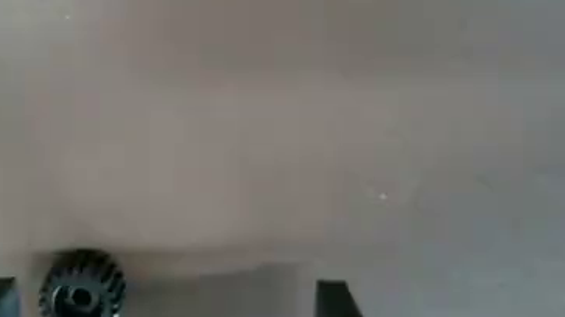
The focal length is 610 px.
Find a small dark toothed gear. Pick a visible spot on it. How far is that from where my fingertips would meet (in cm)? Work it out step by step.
Where the fingertips would meet: pixel (170, 297), depth ≈ 15.6 cm
Small dark toothed gear: pixel (83, 291), depth ≈ 16.2 cm
Forward = object depth − fingertip depth = 16.2 − 15.6 = 0.6 cm
Right of the fingertips ≈ -2.4 cm
Down from the fingertips ≈ 0.1 cm
Distance = √(forward² + right² + down²) = √(0.6² + (-2.4)² + 0.1²) = 2.5 cm
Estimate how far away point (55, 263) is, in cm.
16.6
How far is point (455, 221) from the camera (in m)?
0.160
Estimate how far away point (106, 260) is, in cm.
16.3
